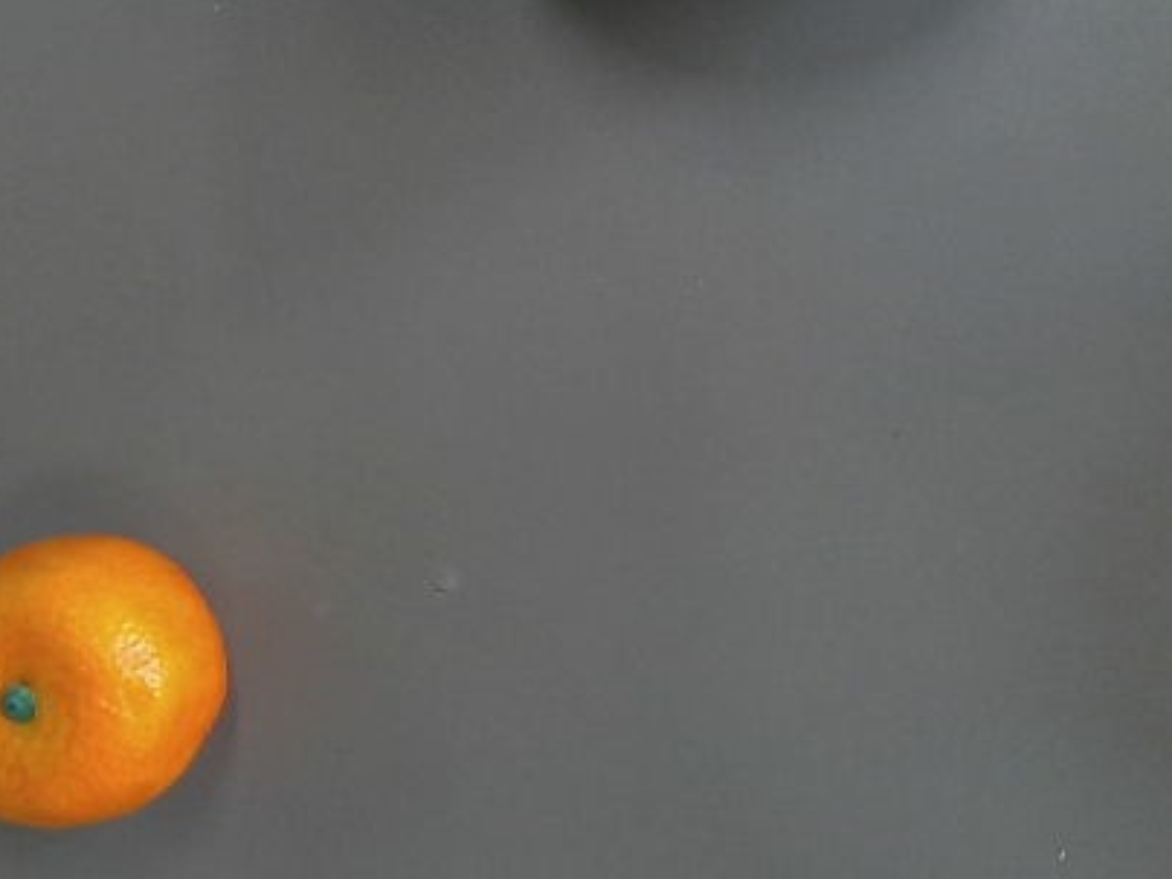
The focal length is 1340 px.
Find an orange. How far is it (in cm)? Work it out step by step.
Position in the image: (73, 662)
Edges: (71, 538), (71, 825)
Apparent size = 825 − 538 = 287 px
Real size ≈ 6.9 cm
Distance = focal length × real size ÷ apparent size = 1340 × 6.9 ÷ 287 = 32.2 cm
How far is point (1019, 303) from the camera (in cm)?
34.6
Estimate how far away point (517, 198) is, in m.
0.36
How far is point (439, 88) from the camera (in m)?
0.36
